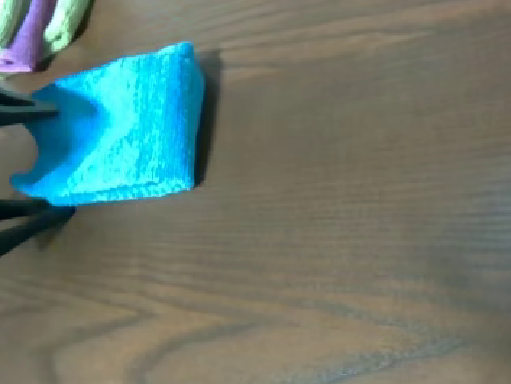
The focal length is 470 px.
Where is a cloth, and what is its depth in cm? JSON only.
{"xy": [117, 141], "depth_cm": 33.0}
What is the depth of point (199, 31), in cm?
39.5
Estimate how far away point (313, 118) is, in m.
0.295
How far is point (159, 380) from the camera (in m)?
0.280
